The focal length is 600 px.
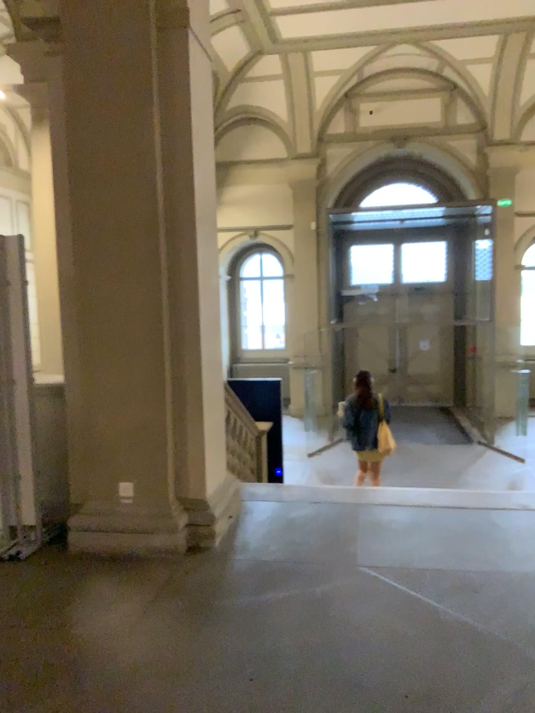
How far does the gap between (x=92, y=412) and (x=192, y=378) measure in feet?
2.14

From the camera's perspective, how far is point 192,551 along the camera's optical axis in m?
3.60

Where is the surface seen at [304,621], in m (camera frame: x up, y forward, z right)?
(-1.24, 2.77, 0.16)

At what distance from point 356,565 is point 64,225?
2684mm

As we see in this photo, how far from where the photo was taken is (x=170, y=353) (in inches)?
141

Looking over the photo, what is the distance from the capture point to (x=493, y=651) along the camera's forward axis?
2.51m

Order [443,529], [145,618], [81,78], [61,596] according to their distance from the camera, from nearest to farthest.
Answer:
[145,618] < [61,596] < [81,78] < [443,529]

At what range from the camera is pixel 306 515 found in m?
4.17

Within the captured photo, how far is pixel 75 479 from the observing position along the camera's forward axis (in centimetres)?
382

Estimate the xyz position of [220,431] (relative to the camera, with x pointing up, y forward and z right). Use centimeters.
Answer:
(-51, 390, -32)

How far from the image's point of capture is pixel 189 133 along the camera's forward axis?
3.58 m

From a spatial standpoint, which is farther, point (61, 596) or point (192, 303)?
point (192, 303)

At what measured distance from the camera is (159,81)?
11.3ft

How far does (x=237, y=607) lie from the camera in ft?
9.57

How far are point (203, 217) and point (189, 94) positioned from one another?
0.72 metres

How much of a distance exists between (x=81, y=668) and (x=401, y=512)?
2.45 metres

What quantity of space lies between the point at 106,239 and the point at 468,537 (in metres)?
2.87

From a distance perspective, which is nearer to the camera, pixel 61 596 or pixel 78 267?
pixel 61 596

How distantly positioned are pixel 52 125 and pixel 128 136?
0.61 metres

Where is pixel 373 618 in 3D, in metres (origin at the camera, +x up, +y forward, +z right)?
(-1.23, 2.78, 0.49)

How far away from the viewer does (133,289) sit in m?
3.54

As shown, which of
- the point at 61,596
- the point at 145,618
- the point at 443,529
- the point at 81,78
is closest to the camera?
the point at 145,618

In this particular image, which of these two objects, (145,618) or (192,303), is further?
(192,303)
